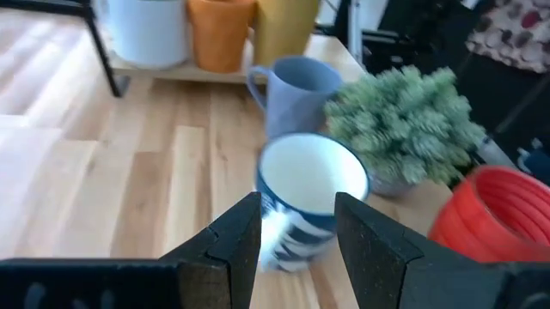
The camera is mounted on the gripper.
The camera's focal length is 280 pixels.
1. Straight-line distance, point (105, 146) to point (527, 215)? Measure in cm.
That's roughly 44.1 cm.
2. What is the distance between the camera and point (197, 166)? Measure in cm.
Looks like 33.0 cm.
3. Give me the range from the camera to point (105, 146). Measure in cm.
Maybe 32.6 cm.
4. What's the camera's distance to point (527, 215)? Measure in cm.
Around 24.9 cm.
